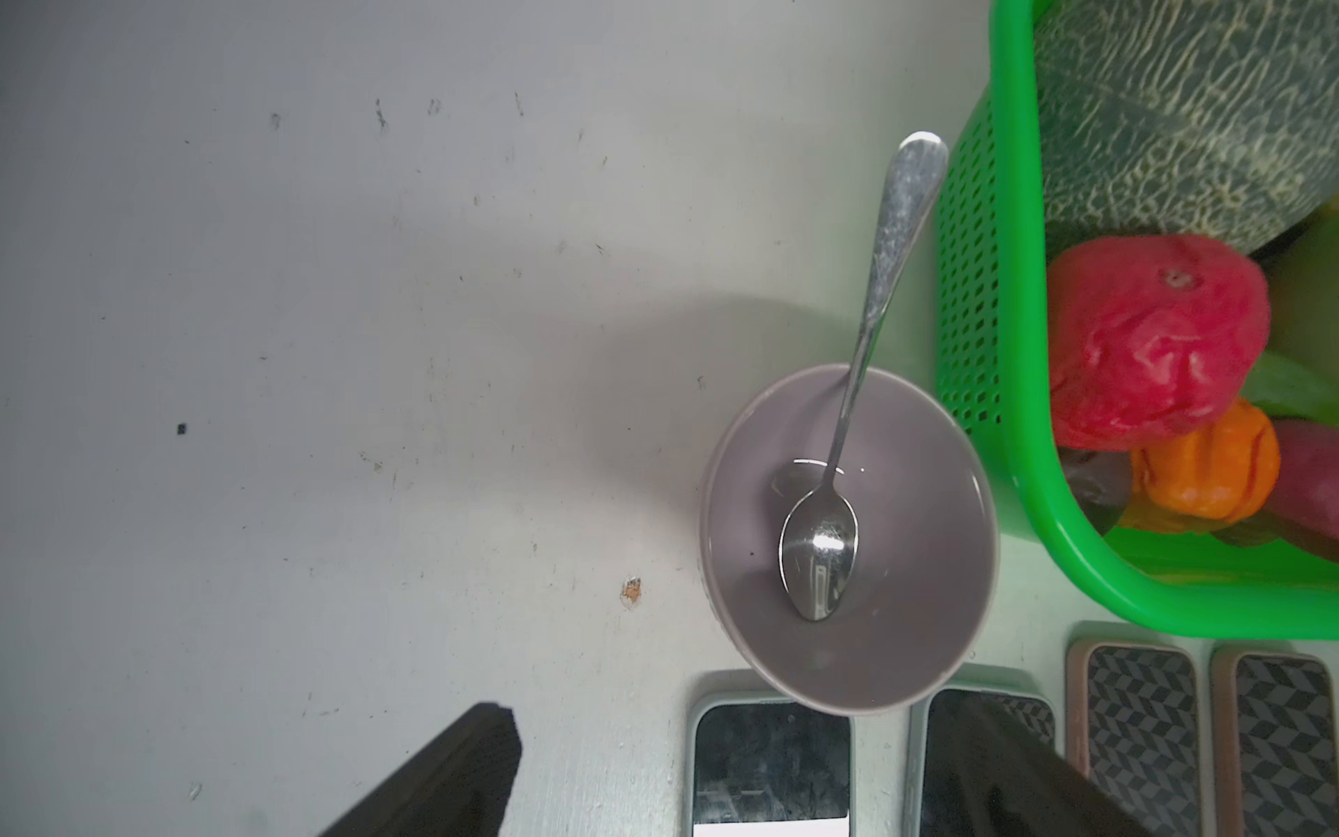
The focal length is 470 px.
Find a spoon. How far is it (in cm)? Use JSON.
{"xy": [820, 530], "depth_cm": 20.2}
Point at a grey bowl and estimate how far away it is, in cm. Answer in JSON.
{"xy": [867, 660], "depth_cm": 17.6}
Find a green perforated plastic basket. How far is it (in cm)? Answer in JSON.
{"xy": [1188, 585], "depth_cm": 15.4}
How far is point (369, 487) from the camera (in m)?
0.20
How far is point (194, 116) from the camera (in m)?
0.21
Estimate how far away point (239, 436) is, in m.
0.20
